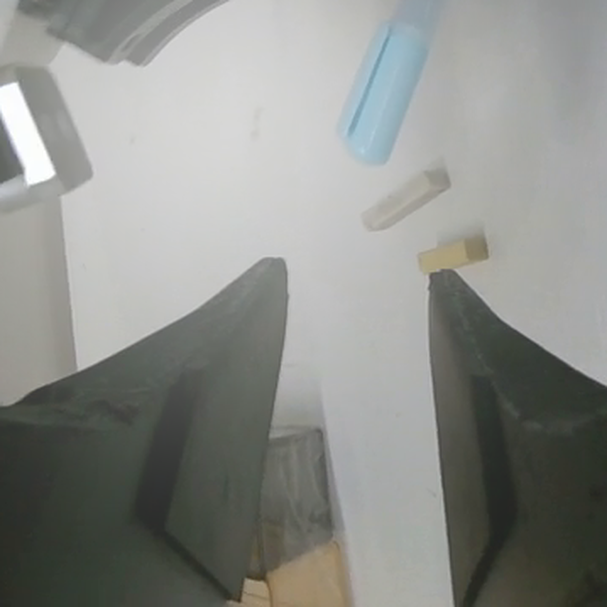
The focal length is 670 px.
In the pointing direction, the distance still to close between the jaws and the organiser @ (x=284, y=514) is 1.2 in.
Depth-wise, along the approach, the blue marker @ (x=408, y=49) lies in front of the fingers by 3.3 in.
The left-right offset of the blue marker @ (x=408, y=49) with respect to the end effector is 0.5 in right.
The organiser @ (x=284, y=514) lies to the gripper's left.
